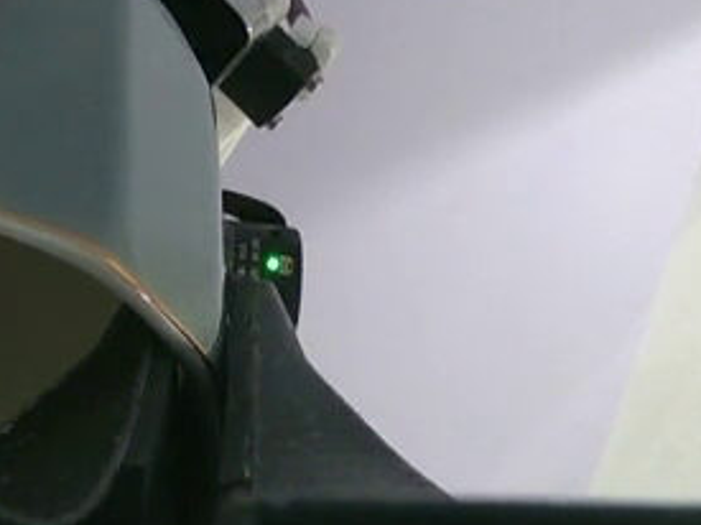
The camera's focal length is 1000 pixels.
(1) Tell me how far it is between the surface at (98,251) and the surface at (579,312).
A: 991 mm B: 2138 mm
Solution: A: 991 mm
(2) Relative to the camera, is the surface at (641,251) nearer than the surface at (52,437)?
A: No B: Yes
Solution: A: No
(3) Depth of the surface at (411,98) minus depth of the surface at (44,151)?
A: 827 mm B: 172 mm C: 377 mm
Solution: A: 827 mm
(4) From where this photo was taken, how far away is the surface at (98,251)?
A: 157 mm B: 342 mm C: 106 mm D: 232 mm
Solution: C: 106 mm
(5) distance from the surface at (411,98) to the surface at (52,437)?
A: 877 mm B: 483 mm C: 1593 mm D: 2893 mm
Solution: A: 877 mm
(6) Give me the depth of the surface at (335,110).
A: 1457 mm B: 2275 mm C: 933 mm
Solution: C: 933 mm
